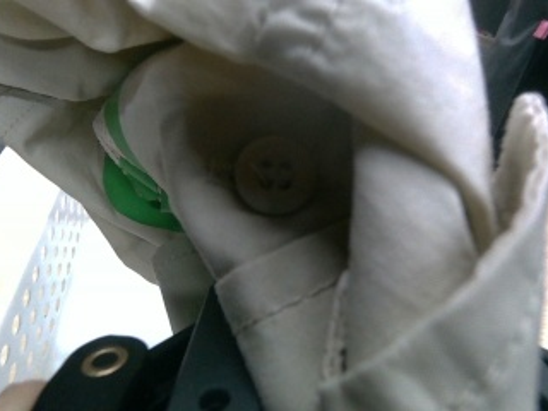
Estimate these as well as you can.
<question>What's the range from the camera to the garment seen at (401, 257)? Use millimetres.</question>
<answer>57 mm</answer>
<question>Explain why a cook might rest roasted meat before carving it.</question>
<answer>Resting lets the meat hold on to more of its juices when it is cut.</answer>
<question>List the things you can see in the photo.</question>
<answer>There is a beige garment with a button, some green material, black gripper parts with a brass-coloured ring, and a pale surface with rows of holes.</answer>
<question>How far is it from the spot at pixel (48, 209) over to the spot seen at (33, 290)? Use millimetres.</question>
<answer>43 mm</answer>
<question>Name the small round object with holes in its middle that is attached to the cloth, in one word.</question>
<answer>Button</answer>
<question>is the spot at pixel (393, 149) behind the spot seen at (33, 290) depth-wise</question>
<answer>nope</answer>
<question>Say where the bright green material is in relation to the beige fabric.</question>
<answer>The bright green material is tucked among the folds on the left side of the beige fabric.</answer>
